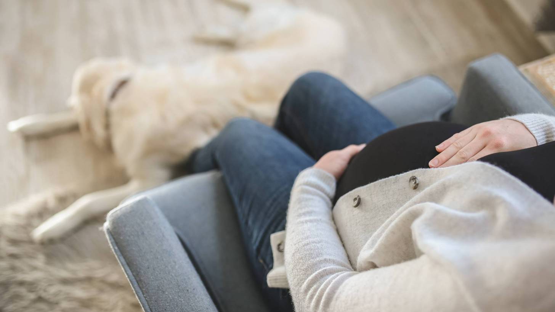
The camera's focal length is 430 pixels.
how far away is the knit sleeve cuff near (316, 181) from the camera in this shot The camera sees the knit sleeve cuff near (316, 181) at a depth of 881 mm.
